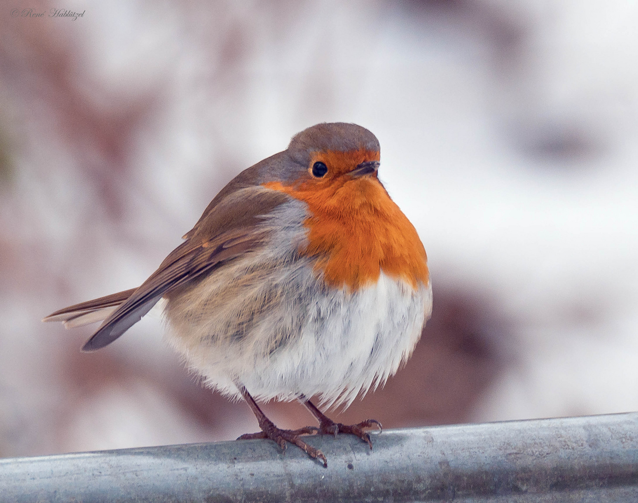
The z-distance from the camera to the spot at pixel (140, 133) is 32.1 cm.
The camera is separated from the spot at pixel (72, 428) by 30.6 cm.
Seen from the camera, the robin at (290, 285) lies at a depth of 24.9 cm.
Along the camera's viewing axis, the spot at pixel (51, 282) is 31.0 cm out.
